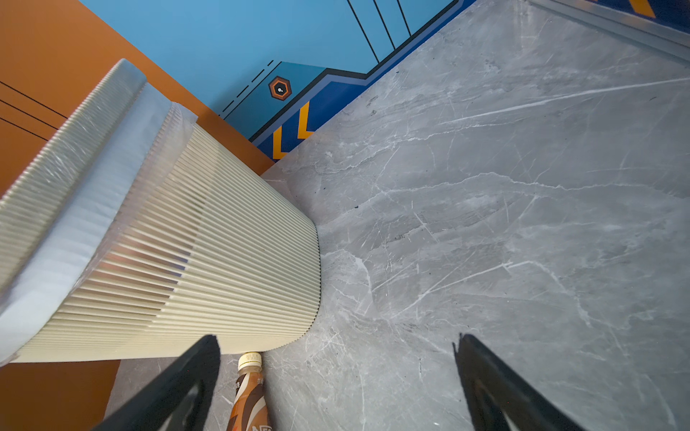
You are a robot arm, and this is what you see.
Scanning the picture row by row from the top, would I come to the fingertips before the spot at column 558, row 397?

Yes.

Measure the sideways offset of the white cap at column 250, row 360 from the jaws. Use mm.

121 millimeters to the left, roughly.

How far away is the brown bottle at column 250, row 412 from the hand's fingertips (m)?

0.291 meters from the fingertips.

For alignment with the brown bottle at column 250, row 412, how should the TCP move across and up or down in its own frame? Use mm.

Move 104 millimeters to the left and 254 millimeters down.

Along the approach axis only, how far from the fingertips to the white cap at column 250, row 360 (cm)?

I'd say 15.9 centimeters.

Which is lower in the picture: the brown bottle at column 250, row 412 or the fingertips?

In the picture, the brown bottle at column 250, row 412 appears lower than the fingertips.

